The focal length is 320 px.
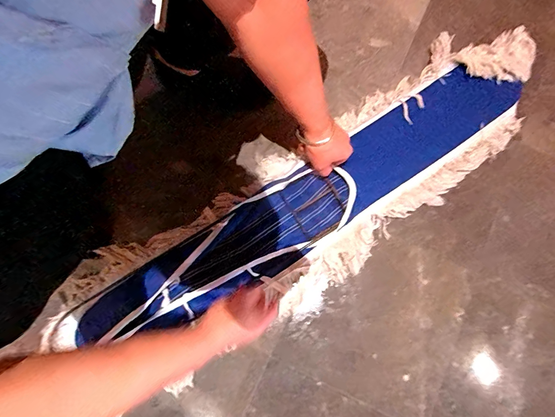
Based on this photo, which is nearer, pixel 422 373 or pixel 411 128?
pixel 422 373

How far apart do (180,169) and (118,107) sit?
297 mm

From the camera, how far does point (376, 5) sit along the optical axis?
2.298ft

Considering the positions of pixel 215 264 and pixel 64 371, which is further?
pixel 215 264

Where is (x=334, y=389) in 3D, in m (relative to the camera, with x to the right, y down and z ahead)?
(0.105, 0.323, 0.562)

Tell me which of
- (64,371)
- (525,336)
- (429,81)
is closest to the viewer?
(64,371)

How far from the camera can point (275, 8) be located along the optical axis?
304 millimetres

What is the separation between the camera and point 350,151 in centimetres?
52.4

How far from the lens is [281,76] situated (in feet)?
1.245

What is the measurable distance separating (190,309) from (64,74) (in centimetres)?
44.3

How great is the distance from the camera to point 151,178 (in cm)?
64.2

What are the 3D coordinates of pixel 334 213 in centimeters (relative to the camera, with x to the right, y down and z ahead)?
(11.0, 1.0, 58.9)

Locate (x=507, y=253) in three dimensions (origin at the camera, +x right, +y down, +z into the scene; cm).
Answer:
(45.0, 8.7, 58.3)

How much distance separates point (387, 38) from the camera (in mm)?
684

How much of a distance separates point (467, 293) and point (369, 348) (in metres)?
0.215

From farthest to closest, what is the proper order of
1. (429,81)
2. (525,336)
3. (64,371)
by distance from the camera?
(429,81) → (525,336) → (64,371)

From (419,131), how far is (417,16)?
0.986 feet

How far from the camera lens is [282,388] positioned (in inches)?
22.49

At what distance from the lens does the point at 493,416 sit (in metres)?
0.530

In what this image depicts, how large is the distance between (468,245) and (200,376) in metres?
0.559

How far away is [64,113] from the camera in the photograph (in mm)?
249

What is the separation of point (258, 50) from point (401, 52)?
1.596 feet
